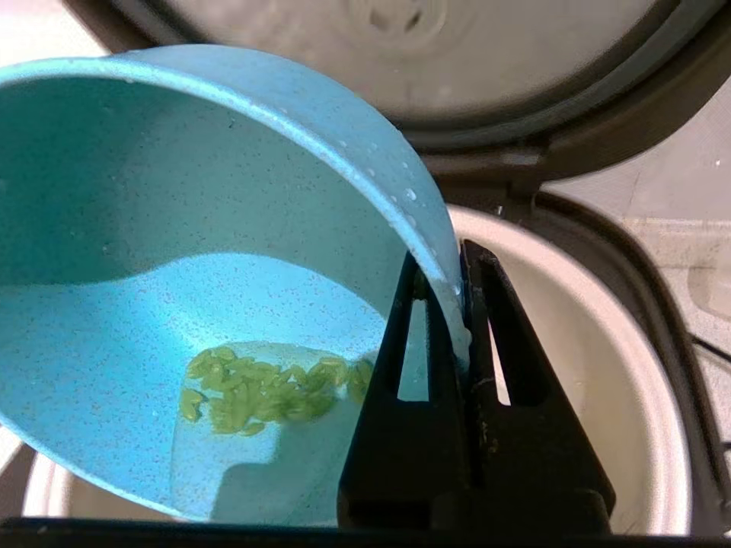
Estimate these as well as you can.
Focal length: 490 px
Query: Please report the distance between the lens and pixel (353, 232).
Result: Somewhere near 15.0 cm.
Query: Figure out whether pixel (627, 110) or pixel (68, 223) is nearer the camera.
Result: Going with pixel (68, 223).
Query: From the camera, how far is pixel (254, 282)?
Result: About 17.0 cm.
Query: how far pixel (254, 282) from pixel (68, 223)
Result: roughly 5.6 cm
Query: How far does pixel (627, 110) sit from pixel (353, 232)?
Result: Best guess: 13.1 cm.
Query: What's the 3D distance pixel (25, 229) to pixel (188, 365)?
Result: My estimate is 6.6 cm.
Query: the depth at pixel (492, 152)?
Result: About 24.0 cm from the camera.
